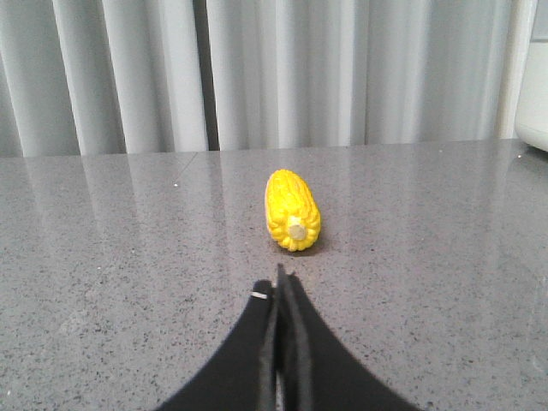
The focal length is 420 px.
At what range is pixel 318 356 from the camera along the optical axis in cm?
7.6

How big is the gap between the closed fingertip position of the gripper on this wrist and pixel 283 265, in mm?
244

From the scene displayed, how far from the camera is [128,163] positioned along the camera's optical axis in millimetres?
720

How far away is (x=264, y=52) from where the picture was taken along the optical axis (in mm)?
723

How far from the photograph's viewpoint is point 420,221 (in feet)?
1.432

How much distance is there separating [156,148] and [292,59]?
306mm

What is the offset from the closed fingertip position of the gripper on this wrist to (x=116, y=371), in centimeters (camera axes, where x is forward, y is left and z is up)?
(13.5, 9.4, -7.2)

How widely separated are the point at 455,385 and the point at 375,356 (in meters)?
0.045

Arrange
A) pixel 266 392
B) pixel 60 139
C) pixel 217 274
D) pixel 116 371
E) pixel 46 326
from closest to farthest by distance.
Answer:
pixel 266 392
pixel 116 371
pixel 46 326
pixel 217 274
pixel 60 139

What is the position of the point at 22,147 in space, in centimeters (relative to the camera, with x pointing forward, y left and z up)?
(78.2, 45.7, 8.8)

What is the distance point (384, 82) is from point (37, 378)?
0.676m

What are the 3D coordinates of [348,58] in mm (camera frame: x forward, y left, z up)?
(706, -130, 228)

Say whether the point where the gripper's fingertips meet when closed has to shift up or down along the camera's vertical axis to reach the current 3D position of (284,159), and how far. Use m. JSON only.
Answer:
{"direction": "up", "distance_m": 0.092}

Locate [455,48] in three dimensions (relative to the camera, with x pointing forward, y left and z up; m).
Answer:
(0.727, -0.314, 0.251)

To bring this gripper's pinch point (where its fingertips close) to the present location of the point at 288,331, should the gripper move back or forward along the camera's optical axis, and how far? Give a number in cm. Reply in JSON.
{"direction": "back", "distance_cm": 3.1}

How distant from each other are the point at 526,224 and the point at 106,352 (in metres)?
0.391

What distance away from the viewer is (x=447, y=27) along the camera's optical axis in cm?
71.4

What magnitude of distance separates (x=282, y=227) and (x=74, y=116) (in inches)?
22.21

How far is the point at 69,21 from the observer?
2.322 ft

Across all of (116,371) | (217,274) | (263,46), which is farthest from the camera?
(263,46)

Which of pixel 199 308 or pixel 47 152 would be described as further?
pixel 47 152

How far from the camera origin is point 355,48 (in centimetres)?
70.5

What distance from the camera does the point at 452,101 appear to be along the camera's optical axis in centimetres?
76.0

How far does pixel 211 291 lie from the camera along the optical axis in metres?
0.328

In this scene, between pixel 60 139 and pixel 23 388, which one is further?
pixel 60 139

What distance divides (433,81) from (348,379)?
0.766 metres

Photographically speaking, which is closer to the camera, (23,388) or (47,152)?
(23,388)
